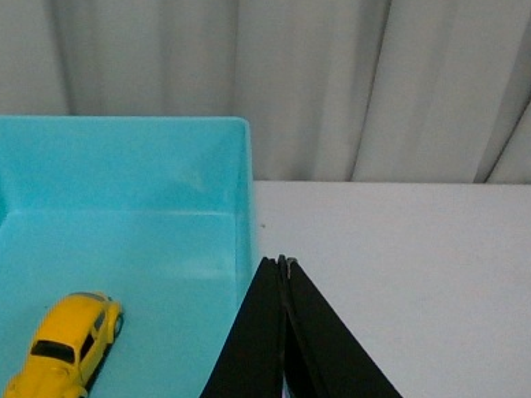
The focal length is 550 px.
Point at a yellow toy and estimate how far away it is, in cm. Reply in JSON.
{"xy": [44, 397], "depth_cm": 31.8}
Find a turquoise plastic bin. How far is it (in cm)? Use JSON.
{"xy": [41, 209], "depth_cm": 52.6}
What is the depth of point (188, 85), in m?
0.52
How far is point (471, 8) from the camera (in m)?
0.45
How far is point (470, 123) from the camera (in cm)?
52.7
